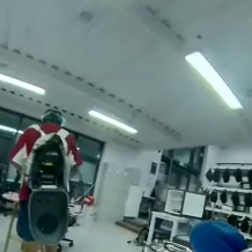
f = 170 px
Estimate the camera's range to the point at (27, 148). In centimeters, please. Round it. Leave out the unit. 148
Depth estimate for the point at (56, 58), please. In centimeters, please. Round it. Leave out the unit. 323
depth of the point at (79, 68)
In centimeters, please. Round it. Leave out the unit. 342
